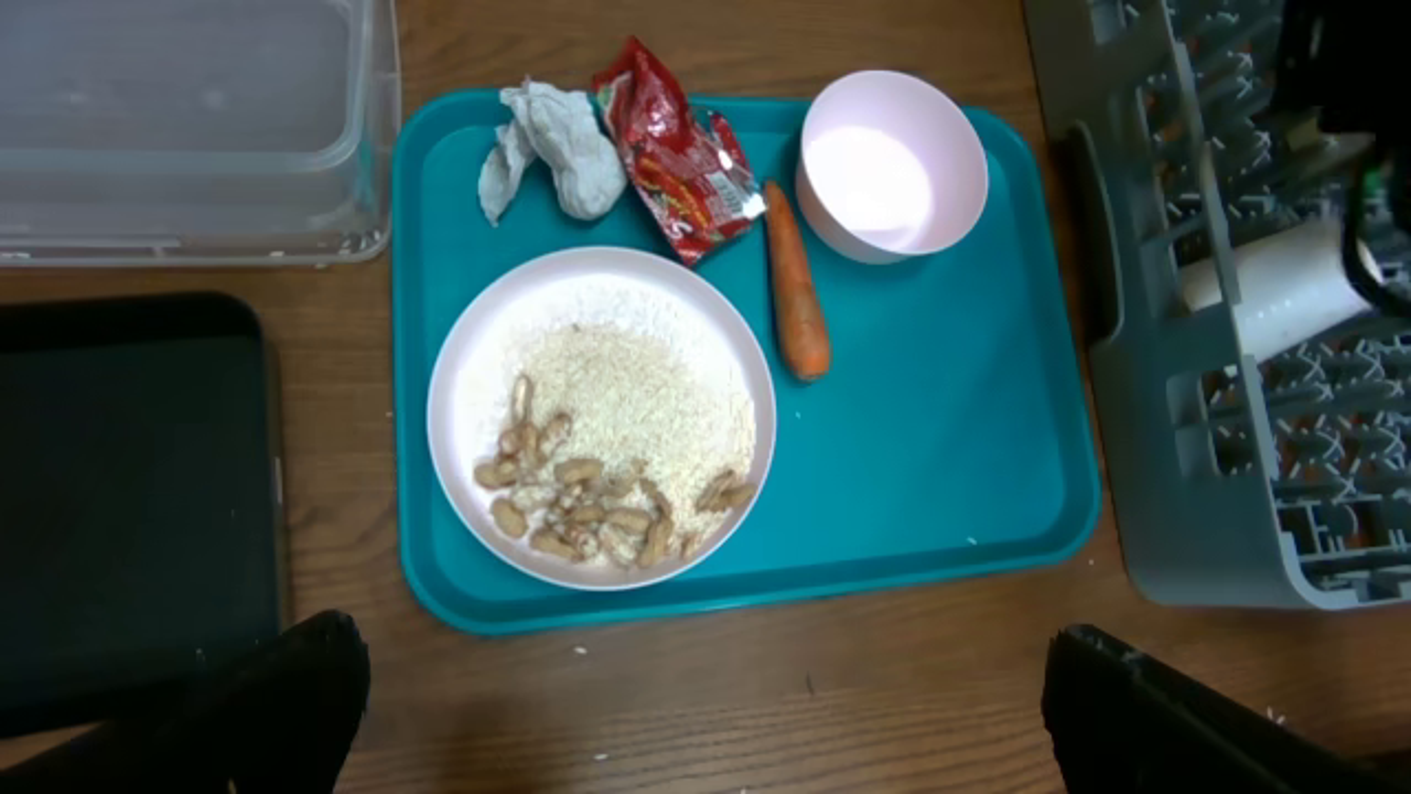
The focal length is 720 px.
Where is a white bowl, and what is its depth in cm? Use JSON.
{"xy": [464, 448], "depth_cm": 37.6}
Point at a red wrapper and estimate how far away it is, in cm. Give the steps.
Pixel: (684, 157)
Edge pixels: (618, 58), (732, 236)
Span in the image = √((732 - 618)² + (236 - 58)²) = 211 px
True span ≈ 12.0 cm
Depth = focal length · true span / span in the image = 720 · 12.0 / 211 = 40.9 cm
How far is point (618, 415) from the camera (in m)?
0.390
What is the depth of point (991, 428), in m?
0.453
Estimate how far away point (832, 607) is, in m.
0.411
